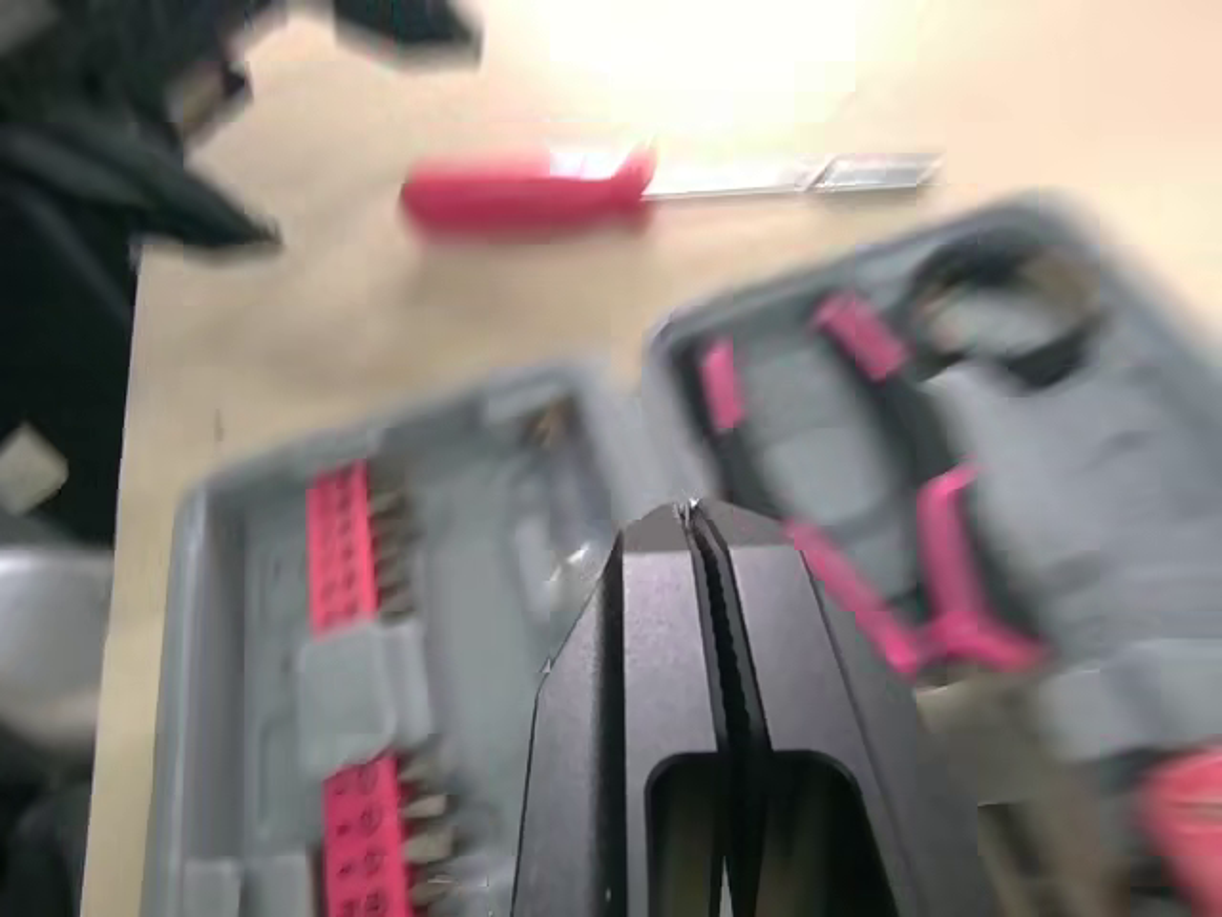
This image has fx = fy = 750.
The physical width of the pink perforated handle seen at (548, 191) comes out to 27mm.
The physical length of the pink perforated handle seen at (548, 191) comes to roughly 85mm.
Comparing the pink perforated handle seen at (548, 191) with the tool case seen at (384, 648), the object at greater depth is the pink perforated handle.
